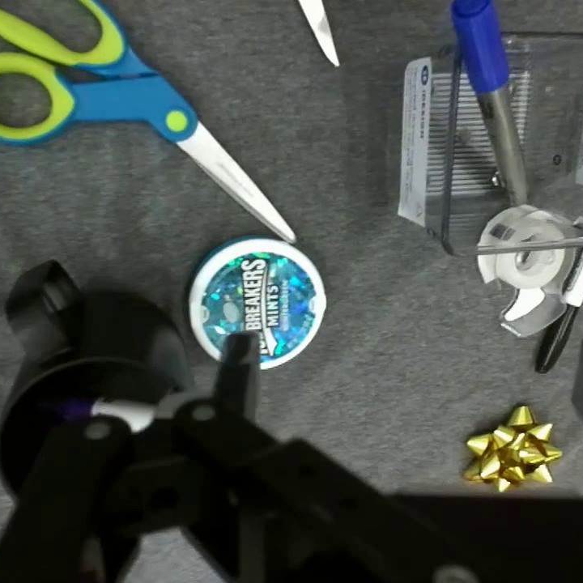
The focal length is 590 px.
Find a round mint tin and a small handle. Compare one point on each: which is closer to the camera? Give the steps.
Round mint tin: at (257, 286), depth: about 33.1 cm
Small handle: at (2, 63), depth: about 27.2 cm
Depths: 27.2 < 33.1
Closer to the camera: small handle
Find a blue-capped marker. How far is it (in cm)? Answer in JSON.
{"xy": [487, 63], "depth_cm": 25.2}
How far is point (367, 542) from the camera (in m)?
0.075
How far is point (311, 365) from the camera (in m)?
0.377
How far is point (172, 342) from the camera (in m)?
0.296
